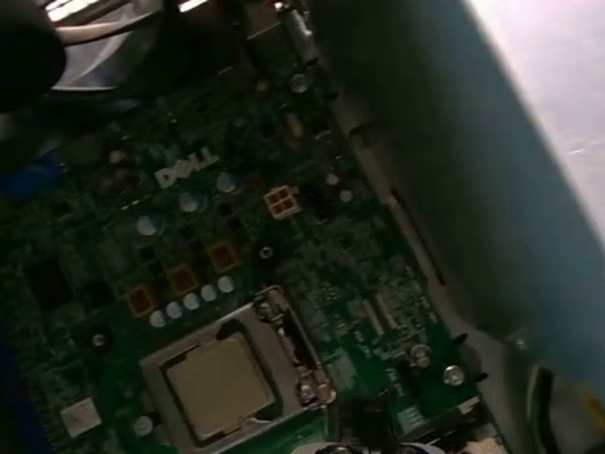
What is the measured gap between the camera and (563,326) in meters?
0.096

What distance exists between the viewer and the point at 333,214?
0.209 m

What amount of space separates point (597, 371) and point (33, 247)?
206 millimetres

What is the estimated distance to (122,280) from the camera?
0.213m

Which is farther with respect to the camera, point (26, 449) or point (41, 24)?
point (26, 449)

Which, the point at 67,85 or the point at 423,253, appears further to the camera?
the point at 423,253

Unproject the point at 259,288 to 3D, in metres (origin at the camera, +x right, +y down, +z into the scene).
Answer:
(-0.017, 0.024, 0.207)

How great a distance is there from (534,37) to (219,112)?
163mm

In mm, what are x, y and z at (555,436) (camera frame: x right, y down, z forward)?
(103, 85, 209)

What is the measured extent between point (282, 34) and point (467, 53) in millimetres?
133

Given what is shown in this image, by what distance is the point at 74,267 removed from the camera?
21.5 cm

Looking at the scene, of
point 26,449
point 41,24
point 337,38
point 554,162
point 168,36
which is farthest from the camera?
point 26,449

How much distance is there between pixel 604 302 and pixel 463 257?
3.26 inches

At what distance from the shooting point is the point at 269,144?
0.212 m

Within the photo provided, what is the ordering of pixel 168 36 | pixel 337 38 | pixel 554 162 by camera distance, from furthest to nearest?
pixel 337 38 → pixel 168 36 → pixel 554 162

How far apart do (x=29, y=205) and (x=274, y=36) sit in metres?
0.122

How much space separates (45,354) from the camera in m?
0.215

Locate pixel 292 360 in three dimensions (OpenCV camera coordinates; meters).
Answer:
(-0.004, 0.051, 0.204)

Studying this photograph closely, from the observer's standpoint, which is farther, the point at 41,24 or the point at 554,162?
the point at 41,24

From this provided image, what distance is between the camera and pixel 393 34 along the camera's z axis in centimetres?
10.9

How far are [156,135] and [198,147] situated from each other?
18mm

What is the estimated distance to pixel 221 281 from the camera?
0.663 feet

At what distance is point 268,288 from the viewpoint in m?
0.205
